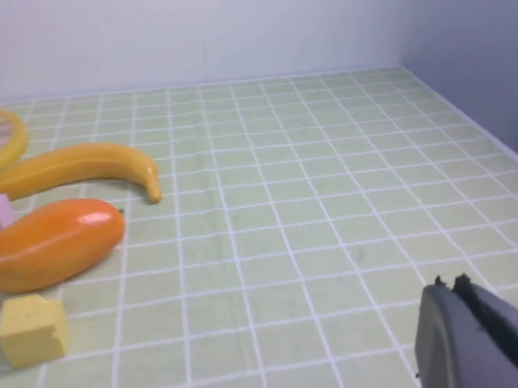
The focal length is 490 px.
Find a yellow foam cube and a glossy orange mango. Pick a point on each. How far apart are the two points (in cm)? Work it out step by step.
Yellow foam cube: pixel (32, 333), depth ≈ 32.3 cm
Glossy orange mango: pixel (63, 237), depth ≈ 39.1 cm
Difference in the image plane ≈ 5.8 cm
Depth difference = 39.1 − 32.3 = 6.8 cm
Straight-line distance = √(difference in the image plane² + depth difference²) = √(5.8² + 6.8²) = 8.9 cm
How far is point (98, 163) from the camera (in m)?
0.527
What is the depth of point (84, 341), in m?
0.355
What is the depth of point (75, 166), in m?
0.524
